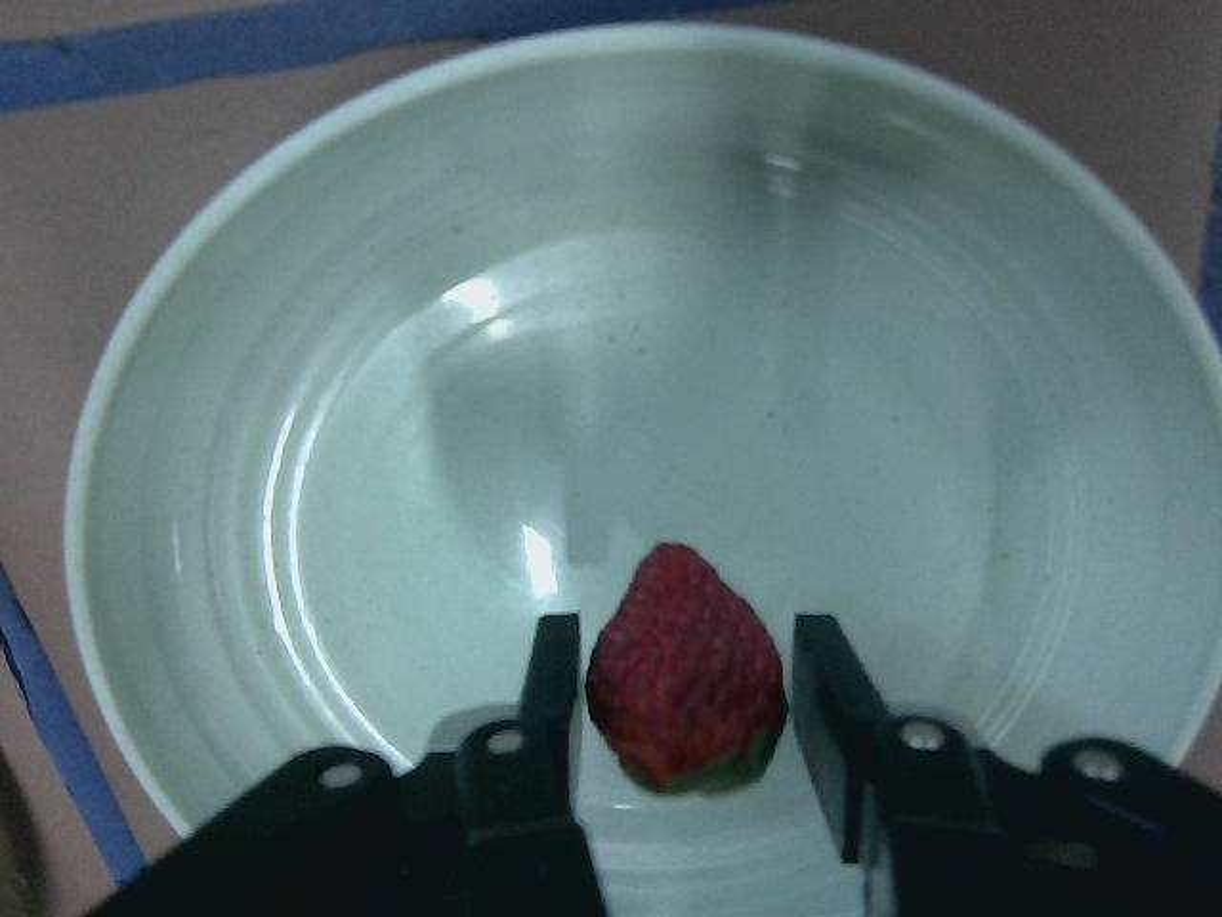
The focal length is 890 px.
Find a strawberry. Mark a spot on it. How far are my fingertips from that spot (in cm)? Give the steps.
Where the fingertips would meet: at (690, 672), depth: about 15.9 cm
Strawberry: at (684, 692), depth: about 13.3 cm
Forward = object depth - fingertip depth = 13.3 - 15.9 = -2.6 cm
Right of the fingertips: about -0.3 cm
Down from the fingertips: about -0.3 cm
Total distance = sqrt(forward^2 + right^2 + down^2) = sqrt((-2.6)^2 + (-0.3)^2 + (-0.3)^2) = 2.6 cm
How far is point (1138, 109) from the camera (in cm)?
14.1
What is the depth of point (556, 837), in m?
0.086
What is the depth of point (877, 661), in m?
0.177
